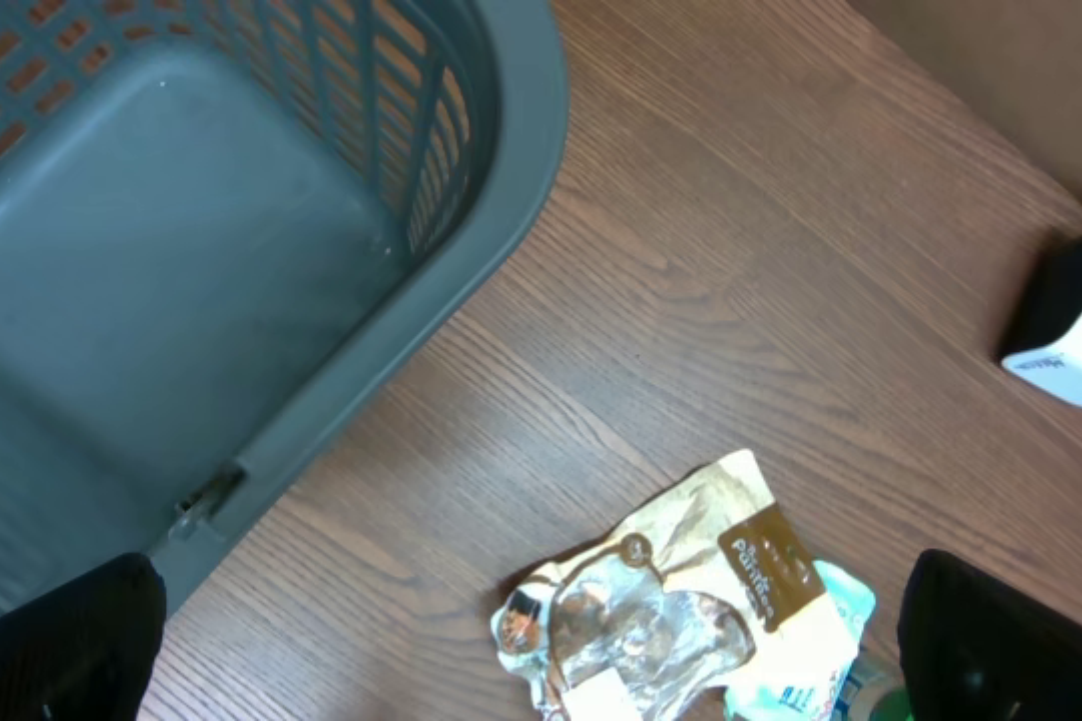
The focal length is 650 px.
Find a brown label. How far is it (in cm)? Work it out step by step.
Position in the image: (768, 557)
Edges: (747, 519), (796, 609)
Apparent span = √((796 - 747)² + (609 - 519)²) = 102 px
Actual span ≈ 6.8 cm
Distance = focal length · actual span / apparent span = 650 · 6.8 / 102 = 43.3 cm
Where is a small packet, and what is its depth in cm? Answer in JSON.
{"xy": [688, 609], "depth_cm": 44.1}
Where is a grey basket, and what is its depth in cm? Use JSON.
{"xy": [207, 189], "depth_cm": 43.2}
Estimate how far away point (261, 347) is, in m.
0.431
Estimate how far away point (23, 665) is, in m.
0.066
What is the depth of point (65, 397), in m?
0.415
